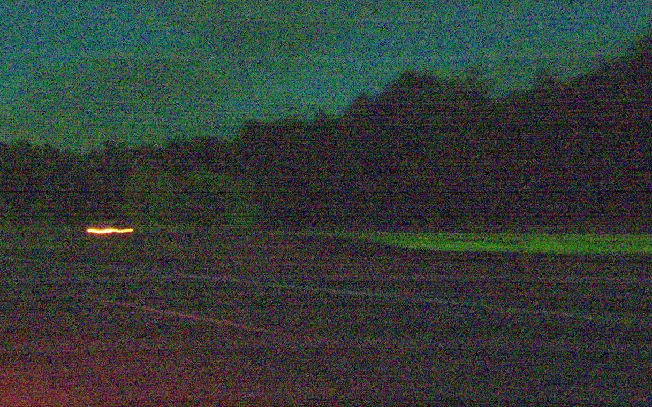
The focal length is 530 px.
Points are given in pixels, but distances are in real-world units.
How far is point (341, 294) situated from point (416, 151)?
5416cm

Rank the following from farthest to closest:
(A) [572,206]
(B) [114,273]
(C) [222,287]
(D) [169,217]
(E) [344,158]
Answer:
1. (E) [344,158]
2. (D) [169,217]
3. (A) [572,206]
4. (B) [114,273]
5. (C) [222,287]

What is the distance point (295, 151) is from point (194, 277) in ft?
211

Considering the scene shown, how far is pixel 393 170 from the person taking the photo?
229ft

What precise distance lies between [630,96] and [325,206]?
37.3 metres

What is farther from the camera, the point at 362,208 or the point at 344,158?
the point at 362,208

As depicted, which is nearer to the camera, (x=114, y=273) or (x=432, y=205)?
(x=114, y=273)

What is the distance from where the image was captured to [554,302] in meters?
9.12

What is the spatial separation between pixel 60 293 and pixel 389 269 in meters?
7.24

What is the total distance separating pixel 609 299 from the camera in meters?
8.68

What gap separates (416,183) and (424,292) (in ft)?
169

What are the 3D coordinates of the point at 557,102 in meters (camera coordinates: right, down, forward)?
(27.23, -11.45, 62.45)

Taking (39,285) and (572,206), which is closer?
(39,285)

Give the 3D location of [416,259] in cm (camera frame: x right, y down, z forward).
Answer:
(195, 117, 1143)

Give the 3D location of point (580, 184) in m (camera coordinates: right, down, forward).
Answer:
(25.06, -1.84, 52.09)

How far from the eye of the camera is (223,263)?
15879 millimetres

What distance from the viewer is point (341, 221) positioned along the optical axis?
71.9m

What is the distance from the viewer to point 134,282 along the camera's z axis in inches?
539

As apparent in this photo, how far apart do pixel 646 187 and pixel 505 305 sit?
48076 mm

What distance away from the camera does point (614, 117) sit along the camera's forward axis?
52.5 m

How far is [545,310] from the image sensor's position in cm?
832

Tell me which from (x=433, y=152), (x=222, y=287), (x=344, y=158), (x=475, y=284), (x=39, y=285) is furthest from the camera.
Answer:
(x=344, y=158)

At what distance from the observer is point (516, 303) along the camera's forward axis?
907 cm
